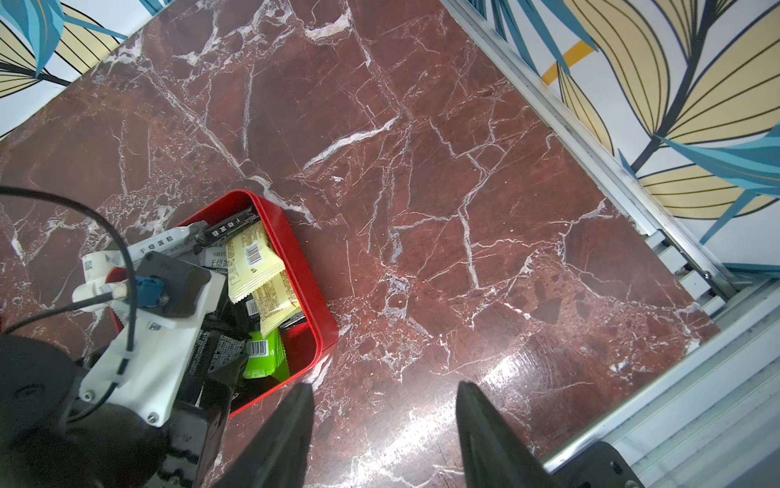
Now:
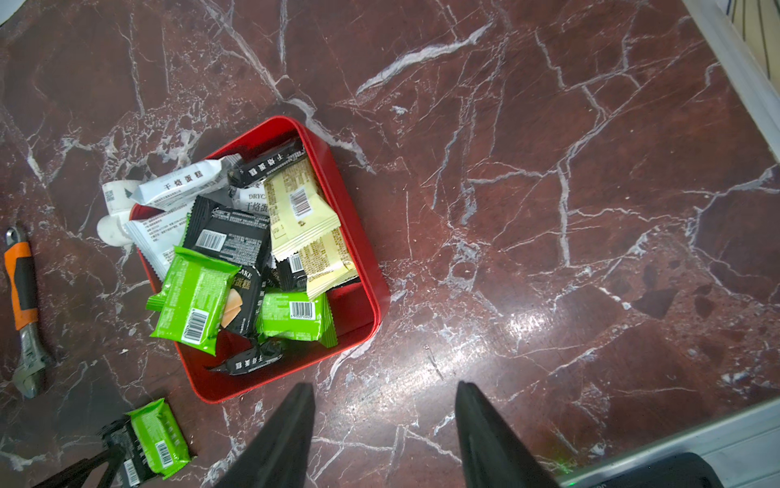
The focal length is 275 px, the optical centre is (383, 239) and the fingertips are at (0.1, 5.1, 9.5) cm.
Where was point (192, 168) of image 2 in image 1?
[164, 234]
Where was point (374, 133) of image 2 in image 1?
[318, 197]
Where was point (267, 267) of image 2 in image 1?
[228, 313]
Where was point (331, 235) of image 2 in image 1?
[280, 279]
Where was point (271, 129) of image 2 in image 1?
[230, 199]
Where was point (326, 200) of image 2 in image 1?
[274, 250]
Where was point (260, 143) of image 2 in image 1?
[222, 211]
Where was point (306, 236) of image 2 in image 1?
[257, 280]
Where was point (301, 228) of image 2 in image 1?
[253, 274]
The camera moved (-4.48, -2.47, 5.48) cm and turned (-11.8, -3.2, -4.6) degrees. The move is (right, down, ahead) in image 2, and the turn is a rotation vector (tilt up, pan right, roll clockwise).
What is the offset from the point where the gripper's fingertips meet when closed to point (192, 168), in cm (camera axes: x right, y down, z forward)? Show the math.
Match in image 1: (164, 234)
Lens distortion: small
With the camera's turn undone = (164, 234) rotated by (11.8, 3.2, 4.6) degrees = (185, 161)
Shift in x = 185 - 192 = -7 px, too small to triangulate
Estimated depth ≈ 22.5 cm
Right of the camera ≈ -15.7 cm
Down from the camera ≈ -5.4 cm
Offset = (right, down, depth) - fingertips = (-15.7, -5.4, 22.5) - (0.1, 5.1, 9.5) = (-15.8, -10.5, 13.0) cm
Between the fingers? no
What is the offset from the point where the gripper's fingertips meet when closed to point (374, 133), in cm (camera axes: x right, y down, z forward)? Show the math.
Match in image 1: (318, 197)
Lens distortion: small
With the camera's turn undone = (318, 197) rotated by (11.8, 3.2, 4.6) degrees = (337, 132)
Shift in x = 337 - 374 = -37 px
Pixels from centre = 337 - 383 = -46 px
Depth = (focal length * move right - pixels from centre * move ahead) / shift = (275 * (-4.48) - (-46) * 5.48) / (-37) = (-1232 - (-252.08)) / (-37) = -979.92 / (-37) = 26.5 cm
Right of the camera ≈ -0.8 cm
Down from the camera ≈ -9.5 cm
Offset = (right, down, depth) - fingertips = (-0.8, -9.5, 26.5) - (0.1, 5.1, 9.5) = (-0.9, -14.6, 17.0) cm
Between the fingers? no
